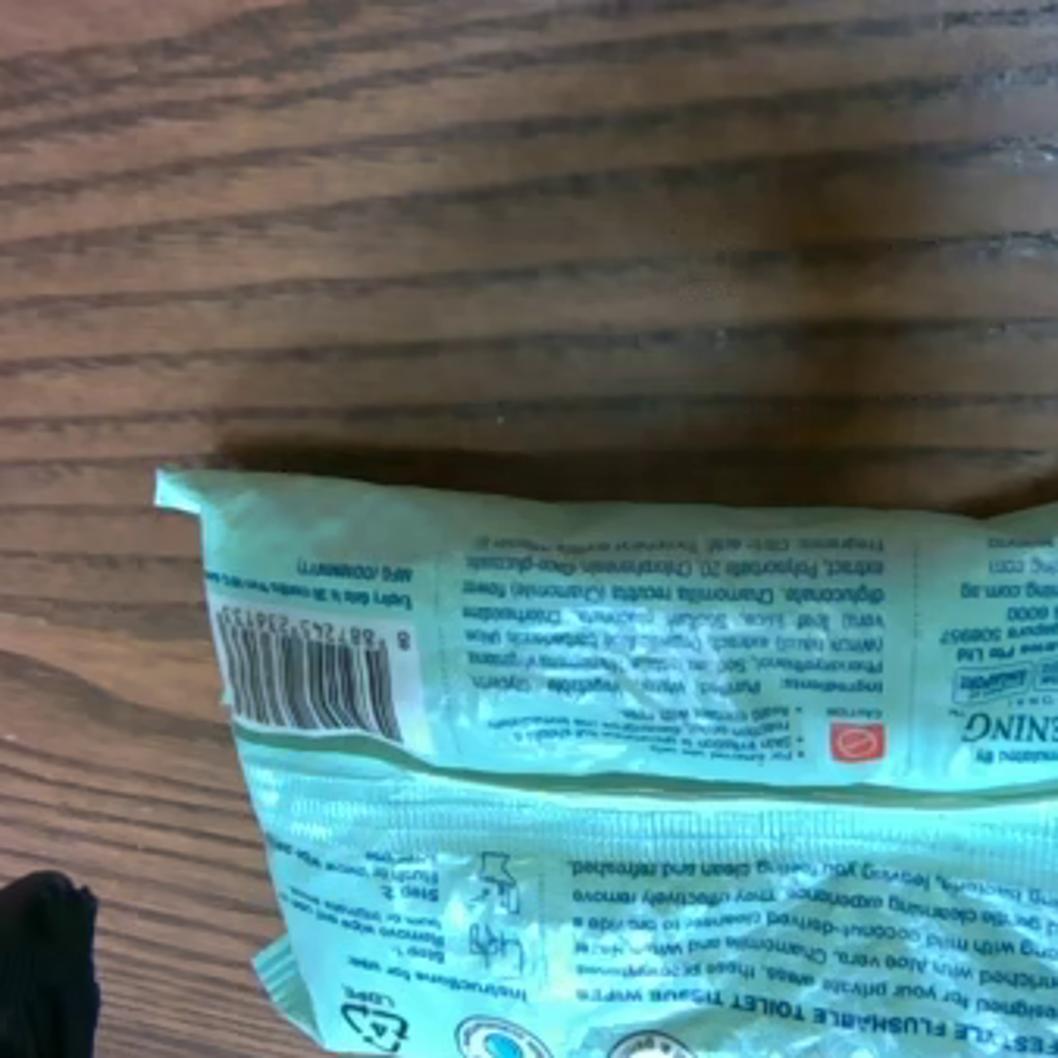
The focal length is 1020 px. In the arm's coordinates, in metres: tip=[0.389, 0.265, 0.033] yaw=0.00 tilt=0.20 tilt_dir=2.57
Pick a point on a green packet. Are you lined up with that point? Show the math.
Green packet: at (734, 780)
Where the gripper would land: (651, 847)
Error right in the image ≈ 0.008 m
Error up in the image ≈ 0.008 m
Image right, in the arm's axes = (cos(yaw), sin(yaw)) = (cos(0.00), sin(0.00)) = (1.000, 0.000)
Image up, in the arm's axes = (-sin(yaw), cos(yaw)) = (0.000, 1.000)
Move = error right × image right + error up × image up = 0.008 × (1.000, 0.000) + 0.008 × (0.000, 1.000) = (0.008, 0.008) m
New position = tip + move = (0.389, 0.265) + (0.008, 0.008) = (0.397, 0.273) m
Distance to move = √(0.008² + 0.008²) = 0.011 m
Lined up (within 0.02 m)? 0.011 < 0.02, so yes
